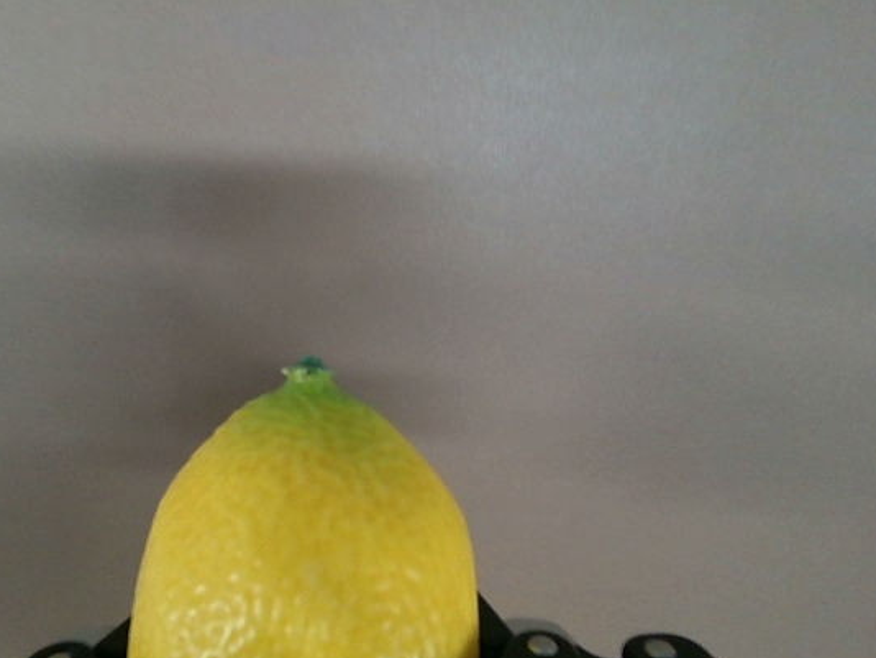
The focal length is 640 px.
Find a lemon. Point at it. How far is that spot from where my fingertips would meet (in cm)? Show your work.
Where the fingertips would meet: pixel (324, 575), depth ≈ 16.4 cm
Lemon: pixel (305, 596), depth ≈ 9.0 cm
Ahead = object depth - fingertip depth = 9.0 - 16.4 = -7.4 cm
Right of the fingertips ≈ 0.2 cm
Down from the fingertips ≈ -2.4 cm
Total distance = sqrt(ahead^2 + right^2 + down^2) = sqrt((-7.4)^2 + 0.2^2 + (-2.4)^2) = 7.8 cm
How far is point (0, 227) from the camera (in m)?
0.279
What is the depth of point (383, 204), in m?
0.269
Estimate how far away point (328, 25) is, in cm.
25.0
